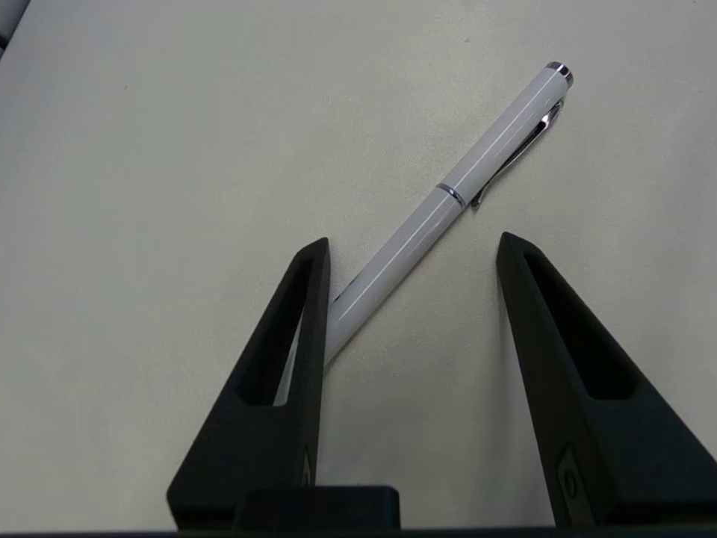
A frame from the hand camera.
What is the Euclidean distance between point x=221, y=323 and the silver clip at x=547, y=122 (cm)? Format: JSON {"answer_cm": 9.7}
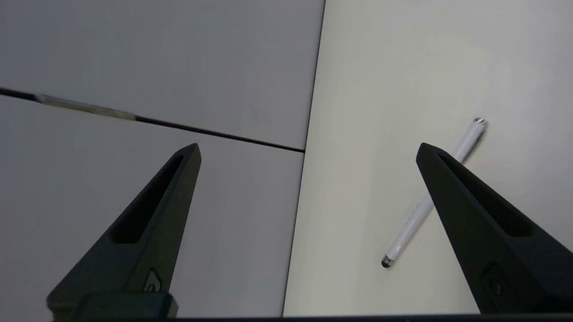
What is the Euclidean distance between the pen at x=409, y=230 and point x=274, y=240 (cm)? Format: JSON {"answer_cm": 13.3}
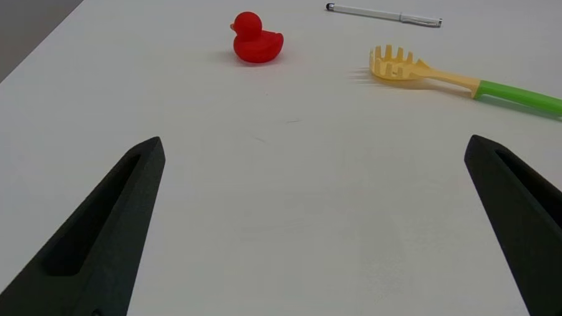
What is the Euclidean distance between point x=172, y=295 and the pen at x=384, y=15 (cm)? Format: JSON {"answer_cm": 41.7}
